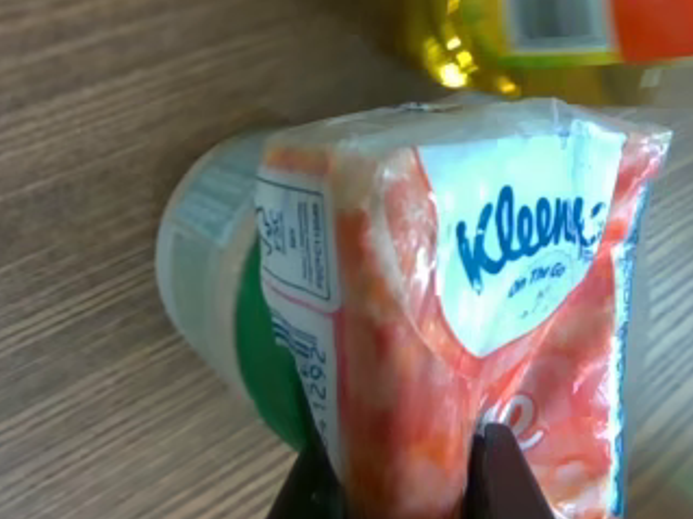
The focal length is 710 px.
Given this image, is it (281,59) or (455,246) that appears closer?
(455,246)

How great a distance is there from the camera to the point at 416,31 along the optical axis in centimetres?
19.8

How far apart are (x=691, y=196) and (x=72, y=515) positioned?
0.253 m

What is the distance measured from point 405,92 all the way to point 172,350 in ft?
0.320

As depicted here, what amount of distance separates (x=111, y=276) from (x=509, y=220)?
0.408ft

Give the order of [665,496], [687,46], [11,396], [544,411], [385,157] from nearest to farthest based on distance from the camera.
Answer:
[385,157] < [544,411] < [687,46] < [11,396] < [665,496]

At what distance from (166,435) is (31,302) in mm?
50

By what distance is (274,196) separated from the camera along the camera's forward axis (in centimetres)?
8.4

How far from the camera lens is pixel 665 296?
29.1 cm

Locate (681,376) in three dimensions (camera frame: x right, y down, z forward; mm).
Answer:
(153, 54, 309)

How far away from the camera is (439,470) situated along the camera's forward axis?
0.080m

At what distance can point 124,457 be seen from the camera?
7.60 inches

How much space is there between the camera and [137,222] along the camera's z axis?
0.593ft

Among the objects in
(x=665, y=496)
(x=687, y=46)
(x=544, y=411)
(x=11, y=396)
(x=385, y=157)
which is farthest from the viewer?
(x=665, y=496)

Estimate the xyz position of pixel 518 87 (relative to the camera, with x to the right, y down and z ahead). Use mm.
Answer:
(48, -48, 189)

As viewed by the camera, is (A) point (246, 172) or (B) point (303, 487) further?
(A) point (246, 172)

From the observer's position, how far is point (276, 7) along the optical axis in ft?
0.607

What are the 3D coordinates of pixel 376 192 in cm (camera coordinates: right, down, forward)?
(0.3, -0.7, 7.4)

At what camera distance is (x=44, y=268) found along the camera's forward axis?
0.173m

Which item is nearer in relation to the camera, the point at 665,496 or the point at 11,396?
the point at 11,396

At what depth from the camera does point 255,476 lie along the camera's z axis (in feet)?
0.698

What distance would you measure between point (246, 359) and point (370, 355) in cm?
5.6

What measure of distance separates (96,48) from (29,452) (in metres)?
0.098
